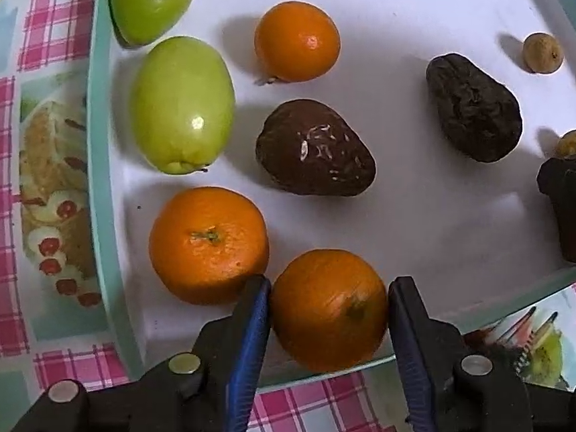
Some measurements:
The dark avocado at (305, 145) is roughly 41 mm across.
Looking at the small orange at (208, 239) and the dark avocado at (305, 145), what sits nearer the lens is the small orange.
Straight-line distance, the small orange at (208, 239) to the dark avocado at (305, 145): 45 mm.
